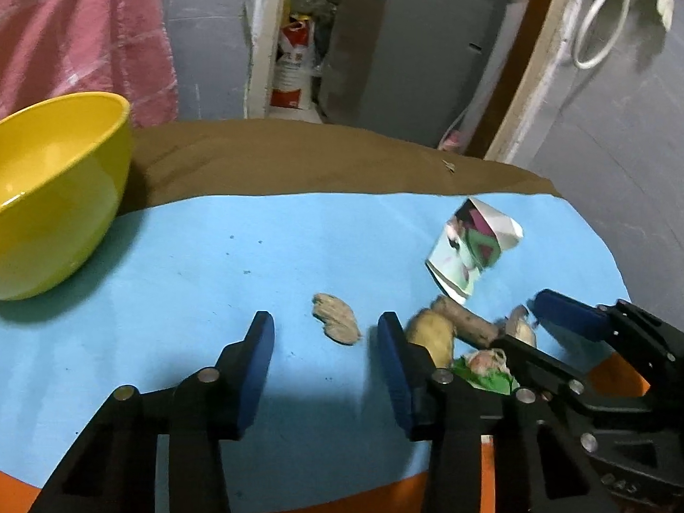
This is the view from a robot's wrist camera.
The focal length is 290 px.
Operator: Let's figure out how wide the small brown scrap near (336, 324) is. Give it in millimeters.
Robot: 15 millimeters
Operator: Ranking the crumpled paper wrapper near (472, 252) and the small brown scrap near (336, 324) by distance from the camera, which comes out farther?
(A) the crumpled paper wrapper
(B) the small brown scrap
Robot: (A) the crumpled paper wrapper
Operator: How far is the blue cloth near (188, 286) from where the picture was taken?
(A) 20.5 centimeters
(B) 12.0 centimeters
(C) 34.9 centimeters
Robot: (B) 12.0 centimeters
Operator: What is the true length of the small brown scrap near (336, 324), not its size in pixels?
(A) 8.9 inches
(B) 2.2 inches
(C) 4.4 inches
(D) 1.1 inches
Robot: (D) 1.1 inches
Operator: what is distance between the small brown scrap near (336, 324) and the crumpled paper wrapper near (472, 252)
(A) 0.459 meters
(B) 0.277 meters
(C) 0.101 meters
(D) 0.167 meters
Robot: (C) 0.101 meters
